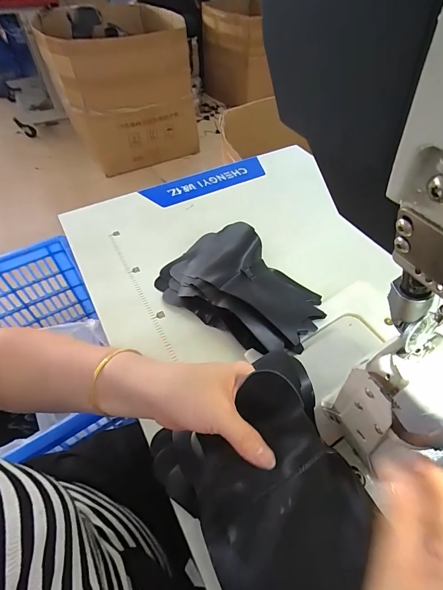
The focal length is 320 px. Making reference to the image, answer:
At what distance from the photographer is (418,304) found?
0.554ft

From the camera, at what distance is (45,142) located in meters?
2.35

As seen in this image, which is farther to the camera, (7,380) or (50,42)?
(50,42)

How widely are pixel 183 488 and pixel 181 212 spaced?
44.2 cm

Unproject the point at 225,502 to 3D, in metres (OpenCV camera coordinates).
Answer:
(0.004, 0.161, 0.253)

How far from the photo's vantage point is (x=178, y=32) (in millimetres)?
1783

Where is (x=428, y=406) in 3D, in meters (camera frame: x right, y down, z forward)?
(0.120, 0.064, 0.178)

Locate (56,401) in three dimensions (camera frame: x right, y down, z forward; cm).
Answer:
(-16.2, 10.5, 33.3)

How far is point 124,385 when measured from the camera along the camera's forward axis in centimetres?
26.9

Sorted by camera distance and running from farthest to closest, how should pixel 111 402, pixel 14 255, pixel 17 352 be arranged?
pixel 14 255, pixel 17 352, pixel 111 402

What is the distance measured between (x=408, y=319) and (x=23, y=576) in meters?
0.25

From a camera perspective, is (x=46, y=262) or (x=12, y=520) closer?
(x=12, y=520)

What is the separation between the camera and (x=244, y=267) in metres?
0.43

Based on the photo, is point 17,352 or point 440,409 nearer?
point 440,409

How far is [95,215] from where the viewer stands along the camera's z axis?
596mm

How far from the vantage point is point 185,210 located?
601mm

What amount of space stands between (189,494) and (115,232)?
1.393 feet

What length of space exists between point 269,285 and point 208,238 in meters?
0.14

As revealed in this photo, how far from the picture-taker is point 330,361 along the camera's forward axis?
37.7 centimetres

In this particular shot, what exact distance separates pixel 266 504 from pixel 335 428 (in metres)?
0.12

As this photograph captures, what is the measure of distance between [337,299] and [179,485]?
290 millimetres

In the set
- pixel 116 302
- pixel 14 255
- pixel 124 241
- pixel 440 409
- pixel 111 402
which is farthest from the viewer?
pixel 14 255

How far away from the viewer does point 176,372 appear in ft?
0.86
